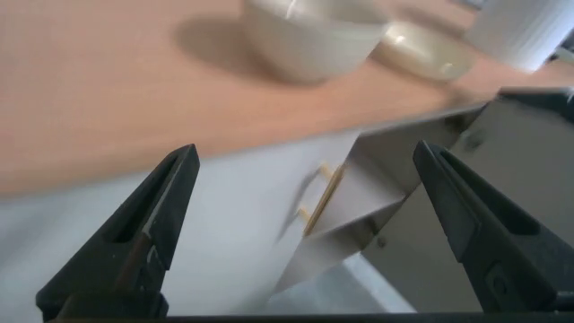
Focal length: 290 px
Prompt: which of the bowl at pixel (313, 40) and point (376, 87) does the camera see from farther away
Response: Point (376, 87)

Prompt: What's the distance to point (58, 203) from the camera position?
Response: 15.5 cm

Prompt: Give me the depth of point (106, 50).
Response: 22.9 cm

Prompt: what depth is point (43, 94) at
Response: 17.3 cm

